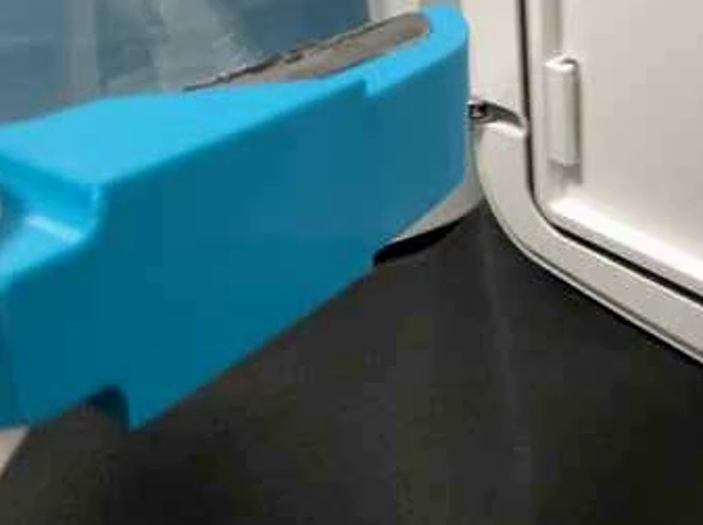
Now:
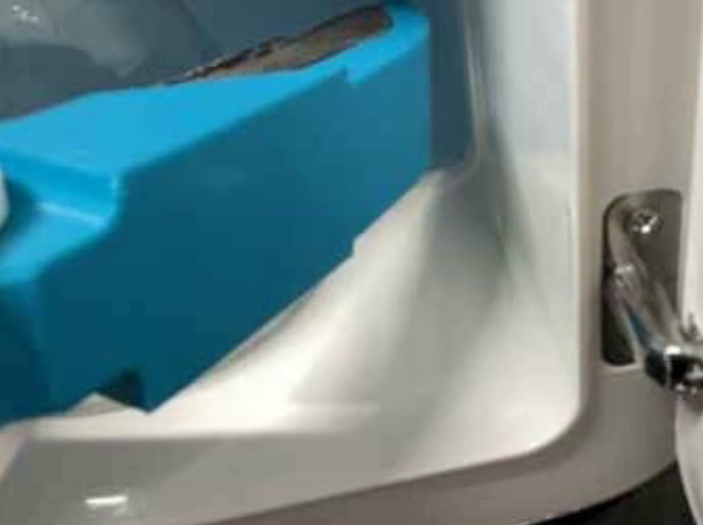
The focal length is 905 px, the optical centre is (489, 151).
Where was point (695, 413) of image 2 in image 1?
[479, 139]
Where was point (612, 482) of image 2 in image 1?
[455, 205]
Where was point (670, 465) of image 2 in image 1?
[484, 198]
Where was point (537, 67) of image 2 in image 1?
out of view
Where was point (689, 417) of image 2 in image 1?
[478, 143]
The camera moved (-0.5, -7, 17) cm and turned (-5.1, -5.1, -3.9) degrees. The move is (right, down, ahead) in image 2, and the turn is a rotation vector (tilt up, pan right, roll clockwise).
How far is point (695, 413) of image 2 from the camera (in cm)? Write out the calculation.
Match in image 1: (479, 139)
Lens distortion: small
With the camera's turn undone = (479, 139) rotated by (5.1, 5.1, 3.9) degrees = (563, 60)
Parallax in y = 60 - 413 = -353 px
Pixels from centre = 60 - 151 = -91 px
Depth = (focal length * move down - pixels from centre * move ahead) / parallax = (905 * (-7) - (-91) * 17) / (-353) = (-6335 - (-1547)) / (-353) = -4788 / (-353) = 13.6 cm
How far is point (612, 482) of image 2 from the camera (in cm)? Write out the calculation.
Match in image 1: (455, 205)
Lens distortion: small
With the camera's turn undone = (455, 205) rotated by (5.1, 5.1, 3.9) degrees = (535, 125)
Parallax in y = 125 - 482 = -357 px
Pixels from centre = 125 - 151 = -26 px
Depth = (focal length * move down - pixels from centre * move ahead) / parallax = (905 * (-7) - (-26) * 17) / (-357) = (-6335 - (-442)) / (-357) = -5893 / (-357) = 16.5 cm
